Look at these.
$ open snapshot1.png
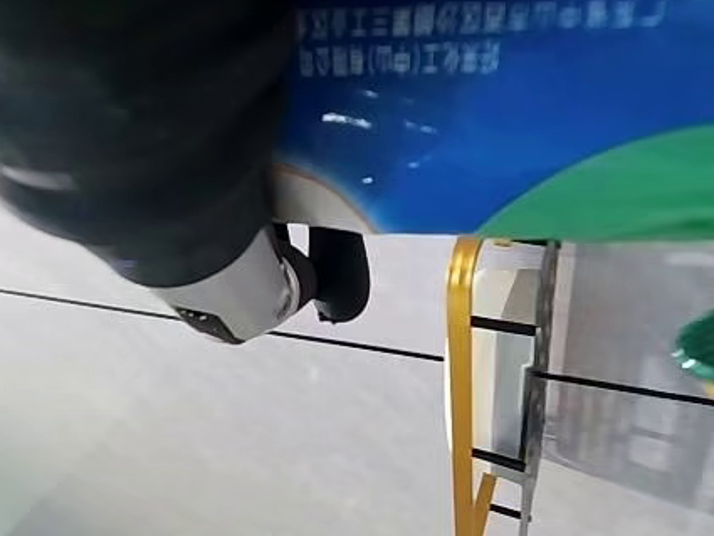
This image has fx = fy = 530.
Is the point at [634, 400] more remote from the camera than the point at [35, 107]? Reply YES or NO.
YES
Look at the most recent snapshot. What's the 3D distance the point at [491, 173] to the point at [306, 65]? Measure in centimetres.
about 3.6 centimetres
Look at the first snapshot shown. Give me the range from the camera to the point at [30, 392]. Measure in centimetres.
about 92.8 centimetres
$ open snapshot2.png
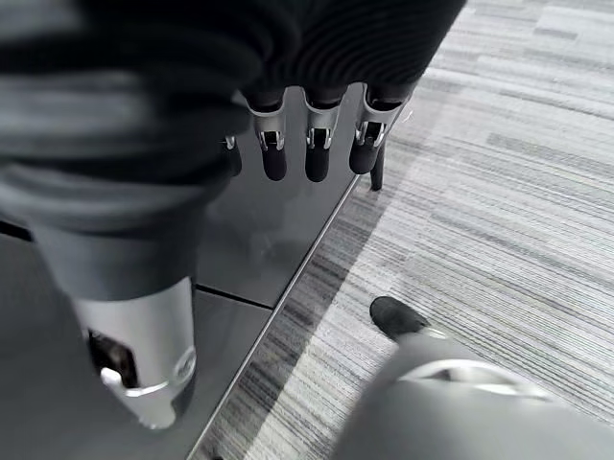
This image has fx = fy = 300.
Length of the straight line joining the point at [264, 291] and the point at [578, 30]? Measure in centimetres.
about 92.0 centimetres
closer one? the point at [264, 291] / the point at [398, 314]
the point at [264, 291]
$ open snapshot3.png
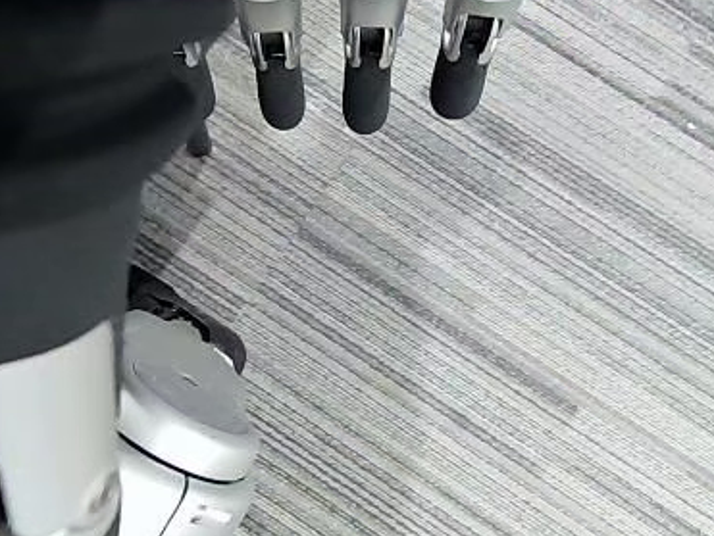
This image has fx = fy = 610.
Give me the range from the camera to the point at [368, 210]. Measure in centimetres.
about 61.5 centimetres
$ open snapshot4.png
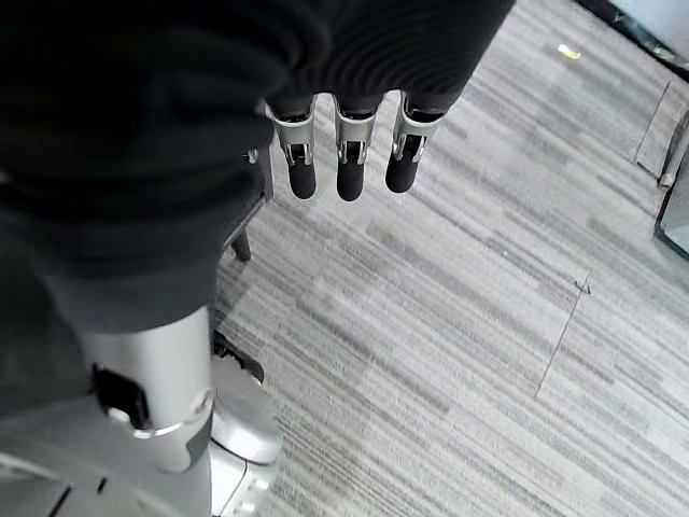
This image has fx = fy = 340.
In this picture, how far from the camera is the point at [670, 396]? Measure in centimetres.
about 65.2 centimetres
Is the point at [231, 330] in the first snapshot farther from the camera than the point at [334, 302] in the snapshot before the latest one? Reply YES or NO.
NO
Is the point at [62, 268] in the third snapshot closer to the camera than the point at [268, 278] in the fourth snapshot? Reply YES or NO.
YES
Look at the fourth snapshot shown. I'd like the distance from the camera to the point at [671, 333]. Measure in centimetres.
about 68.7 centimetres
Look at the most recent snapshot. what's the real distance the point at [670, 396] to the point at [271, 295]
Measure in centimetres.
about 79.7 centimetres
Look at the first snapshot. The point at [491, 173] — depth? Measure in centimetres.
about 9.0 centimetres
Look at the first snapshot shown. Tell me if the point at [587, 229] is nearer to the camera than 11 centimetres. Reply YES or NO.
YES
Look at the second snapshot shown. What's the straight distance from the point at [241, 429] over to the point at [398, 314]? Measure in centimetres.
about 38.6 centimetres
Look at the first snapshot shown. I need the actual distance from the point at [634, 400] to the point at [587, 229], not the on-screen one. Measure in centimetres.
about 44.9 centimetres
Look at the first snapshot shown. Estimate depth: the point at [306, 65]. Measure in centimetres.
about 9.0 centimetres
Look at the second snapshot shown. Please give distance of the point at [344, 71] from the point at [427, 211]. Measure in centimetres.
about 60.9 centimetres
